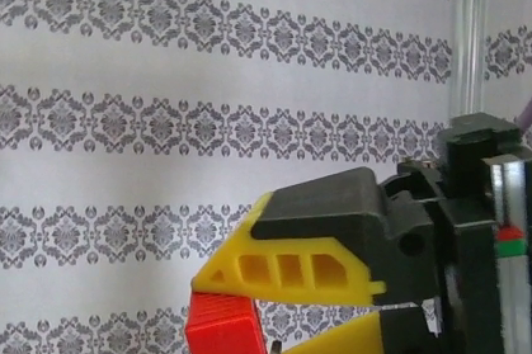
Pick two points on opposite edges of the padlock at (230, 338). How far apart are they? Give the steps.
Physical span ≈ 2.1 cm
Opposite edges: (189, 348), (261, 332)
Span in pixels = sqrt((261 - 189)^2 + (348 - 332)^2) = 74 px
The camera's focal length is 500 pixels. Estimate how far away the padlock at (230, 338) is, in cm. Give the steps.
Distance = focal length * physical span / span in pixels = 500 * 2.1 / 74 = 14.2 cm
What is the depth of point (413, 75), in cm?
79.8
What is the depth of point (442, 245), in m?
0.130
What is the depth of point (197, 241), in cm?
66.8
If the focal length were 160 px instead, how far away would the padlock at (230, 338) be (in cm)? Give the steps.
Distance = focal length * physical span / span in pixels = 160 * 2.1 / 74 = 4.5 cm
